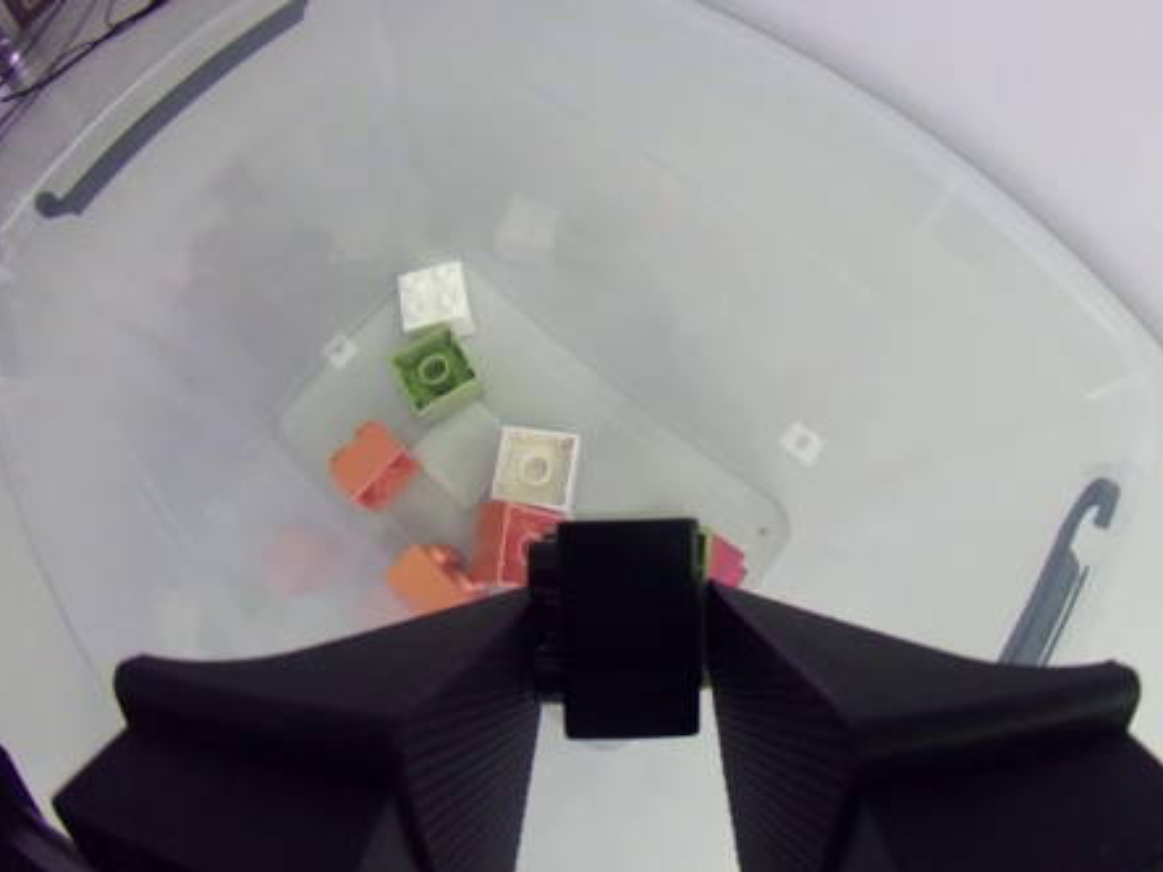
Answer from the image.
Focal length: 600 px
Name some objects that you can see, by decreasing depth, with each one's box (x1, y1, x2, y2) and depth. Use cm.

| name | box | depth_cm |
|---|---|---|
| white toy block | [495, 196, 561, 267] | 30.2 |
| white toy block | [411, 403, 503, 511] | 26.4 |
| white toy block | [398, 262, 474, 338] | 26.0 |
| green toy block | [393, 325, 482, 422] | 25.9 |
| white toy block | [492, 427, 579, 513] | 23.7 |
| orange toy block | [327, 422, 422, 511] | 22.3 |
| red toy block | [707, 534, 747, 587] | 22.2 |
| red toy block | [471, 500, 566, 587] | 21.9 |
| orange toy block | [385, 545, 479, 615] | 20.8 |

